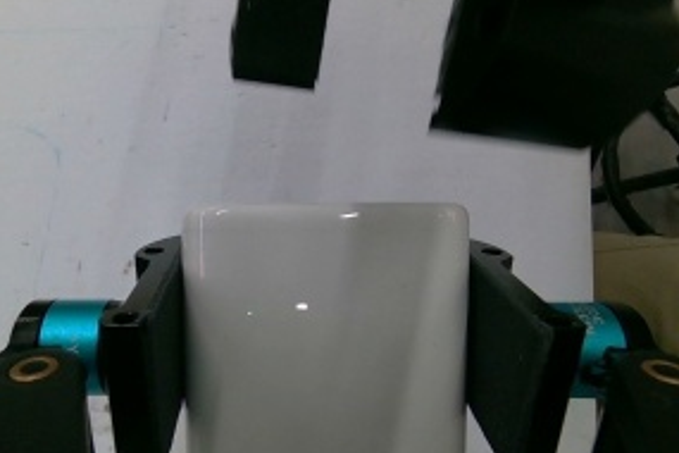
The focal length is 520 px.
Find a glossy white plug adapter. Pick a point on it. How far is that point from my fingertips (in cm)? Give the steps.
Where the fingertips would meet: at (315, 303), depth ≈ 11.4 cm
Glossy white plug adapter: at (325, 287), depth ≈ 7.3 cm
Forward = object depth - fingertip depth = 7.3 - 11.4 = -4.1 cm
Right of the fingertips ≈ -0.2 cm
Down from the fingertips ≈ -0.5 cm
Total distance = √(forward² + right² + down²) = √((-4.1)² + (-0.2)² + (-0.5)²) = 4.1 cm
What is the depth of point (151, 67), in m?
0.324
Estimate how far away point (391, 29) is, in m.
0.304
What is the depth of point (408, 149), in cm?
28.6
